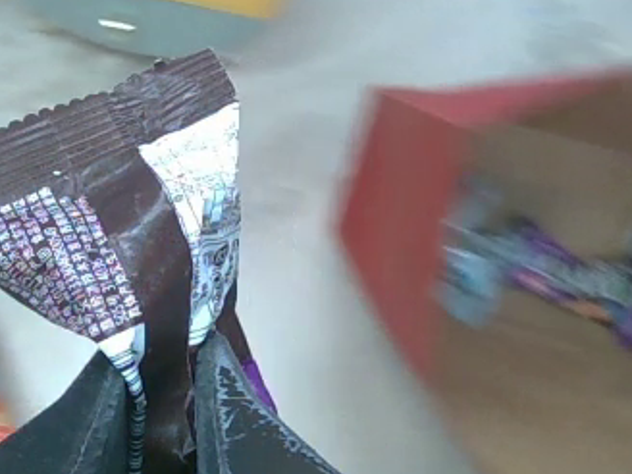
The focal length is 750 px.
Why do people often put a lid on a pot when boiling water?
A lid traps heat, so the water boils faster.

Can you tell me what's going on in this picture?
A gripper is holding the back of a dark brown snack wrapper near an open red box with some colorful, blurry items inside.

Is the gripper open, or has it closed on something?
It is closed on a dark wrapper.

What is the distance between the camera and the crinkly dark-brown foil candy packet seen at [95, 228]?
about 4.8 inches

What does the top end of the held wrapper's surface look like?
Ridged, with a crimped, jagged edge

